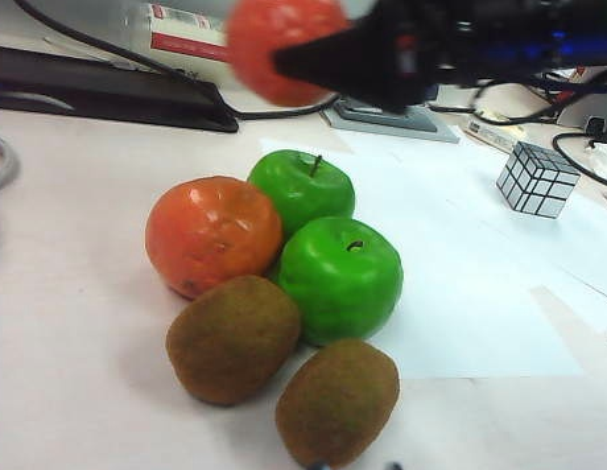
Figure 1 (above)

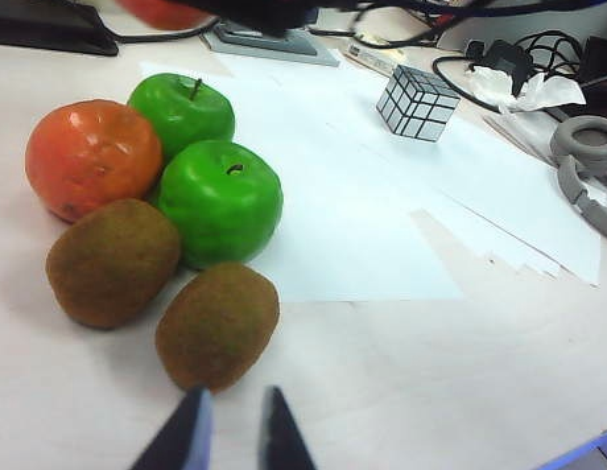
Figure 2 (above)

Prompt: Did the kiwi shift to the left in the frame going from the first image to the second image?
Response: yes

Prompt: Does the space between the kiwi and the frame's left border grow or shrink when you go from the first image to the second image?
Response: shrink

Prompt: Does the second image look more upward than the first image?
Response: no

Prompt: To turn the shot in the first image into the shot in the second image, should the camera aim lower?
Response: yes

